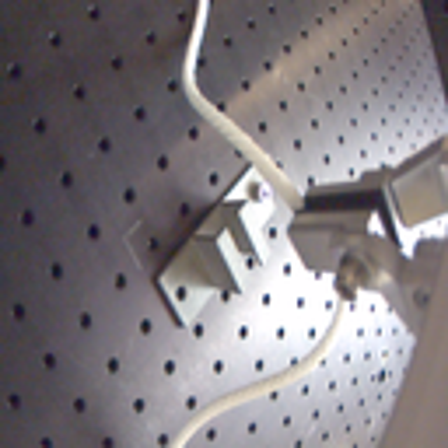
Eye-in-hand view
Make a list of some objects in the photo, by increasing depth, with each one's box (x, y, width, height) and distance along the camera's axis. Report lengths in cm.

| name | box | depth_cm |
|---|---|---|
| white cable | [182, 0, 122, 210] | 15.2 |
| metal mounting bracket | [158, 168, 115, 158] | 19.7 |

